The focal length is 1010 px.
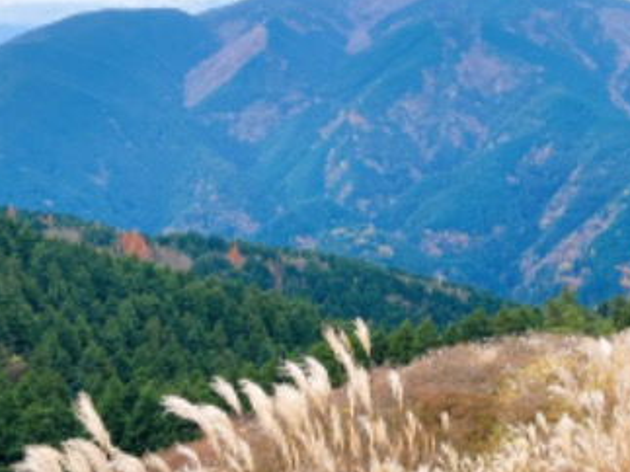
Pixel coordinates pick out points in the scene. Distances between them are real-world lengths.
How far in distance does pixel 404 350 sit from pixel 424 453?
2359 inches

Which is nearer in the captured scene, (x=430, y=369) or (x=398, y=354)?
(x=430, y=369)

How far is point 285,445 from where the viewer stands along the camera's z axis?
5918 mm

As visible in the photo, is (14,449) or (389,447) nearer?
(389,447)

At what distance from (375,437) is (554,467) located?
3.90 ft

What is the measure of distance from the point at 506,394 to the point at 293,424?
626 centimetres

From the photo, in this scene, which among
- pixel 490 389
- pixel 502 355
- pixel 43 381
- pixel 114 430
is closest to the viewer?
pixel 490 389

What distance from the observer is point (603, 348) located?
20.6ft

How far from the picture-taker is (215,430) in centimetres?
575

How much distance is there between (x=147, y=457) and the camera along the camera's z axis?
245 inches

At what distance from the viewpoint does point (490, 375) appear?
45.8 feet

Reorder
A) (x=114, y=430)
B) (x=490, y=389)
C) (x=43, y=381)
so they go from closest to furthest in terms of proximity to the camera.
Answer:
(x=490, y=389) → (x=114, y=430) → (x=43, y=381)

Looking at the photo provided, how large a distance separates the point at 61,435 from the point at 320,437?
2465 inches

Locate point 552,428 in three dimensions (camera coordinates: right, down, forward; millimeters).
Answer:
(1623, 1310, 6758)

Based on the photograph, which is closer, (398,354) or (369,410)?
(369,410)

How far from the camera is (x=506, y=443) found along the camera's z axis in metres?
6.30

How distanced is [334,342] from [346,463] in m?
0.85

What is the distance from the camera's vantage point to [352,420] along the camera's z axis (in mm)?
6083

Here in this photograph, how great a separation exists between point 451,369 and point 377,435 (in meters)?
9.72

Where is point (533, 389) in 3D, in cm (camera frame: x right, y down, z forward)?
(245, 172, 1114)

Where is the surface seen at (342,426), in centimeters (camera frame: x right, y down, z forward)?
(19, 127, 673)

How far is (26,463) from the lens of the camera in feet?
19.5

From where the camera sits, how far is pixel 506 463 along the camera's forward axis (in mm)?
5319
